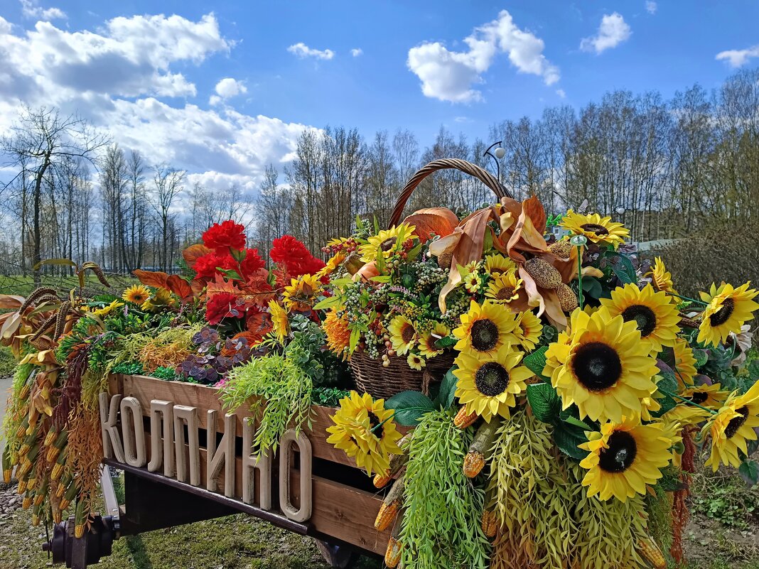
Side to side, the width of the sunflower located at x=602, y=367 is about 0.18 metres.
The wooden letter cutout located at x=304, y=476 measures 0.07 metres across.
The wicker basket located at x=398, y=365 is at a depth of 1.26 metres.
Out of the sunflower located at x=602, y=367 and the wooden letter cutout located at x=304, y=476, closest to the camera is the sunflower.
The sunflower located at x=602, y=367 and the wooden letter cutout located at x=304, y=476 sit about 0.76 metres from each other.
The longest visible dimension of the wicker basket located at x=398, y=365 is 0.54 metres.
